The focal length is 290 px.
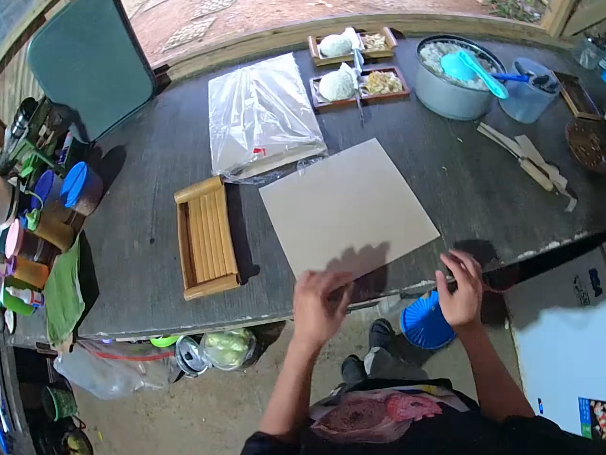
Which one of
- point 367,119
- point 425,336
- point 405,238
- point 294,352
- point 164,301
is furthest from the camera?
point 425,336

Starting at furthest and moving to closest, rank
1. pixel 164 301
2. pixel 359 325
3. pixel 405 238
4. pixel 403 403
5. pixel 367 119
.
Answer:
pixel 359 325 → pixel 367 119 → pixel 164 301 → pixel 405 238 → pixel 403 403

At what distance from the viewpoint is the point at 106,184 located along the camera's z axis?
29.00 inches

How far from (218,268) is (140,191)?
1.127 ft

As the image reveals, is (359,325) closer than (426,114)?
No

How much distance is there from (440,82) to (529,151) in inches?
11.51

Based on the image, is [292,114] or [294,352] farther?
[292,114]

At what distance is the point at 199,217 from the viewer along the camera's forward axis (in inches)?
24.93

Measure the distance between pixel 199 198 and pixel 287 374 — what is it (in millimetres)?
429

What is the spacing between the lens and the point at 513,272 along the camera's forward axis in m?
0.980

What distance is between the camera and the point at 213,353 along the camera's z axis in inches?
45.09

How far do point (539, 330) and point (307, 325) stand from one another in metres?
1.238

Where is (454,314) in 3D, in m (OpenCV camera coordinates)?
(0.250, 0.149, 0.431)

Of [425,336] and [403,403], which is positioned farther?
[425,336]

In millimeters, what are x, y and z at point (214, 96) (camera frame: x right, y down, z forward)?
(-272, -371, 763)

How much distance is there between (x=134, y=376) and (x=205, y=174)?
1207 mm

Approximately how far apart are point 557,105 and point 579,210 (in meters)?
0.374

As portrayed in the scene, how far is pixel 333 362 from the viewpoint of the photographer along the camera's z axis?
136.4 centimetres

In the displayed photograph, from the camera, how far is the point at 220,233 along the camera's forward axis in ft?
1.996

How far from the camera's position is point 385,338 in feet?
4.157

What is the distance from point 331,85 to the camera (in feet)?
2.253

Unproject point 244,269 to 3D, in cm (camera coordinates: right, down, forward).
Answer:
(-11.9, 8.3, 57.7)

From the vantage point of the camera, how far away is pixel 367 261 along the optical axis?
0.533 m
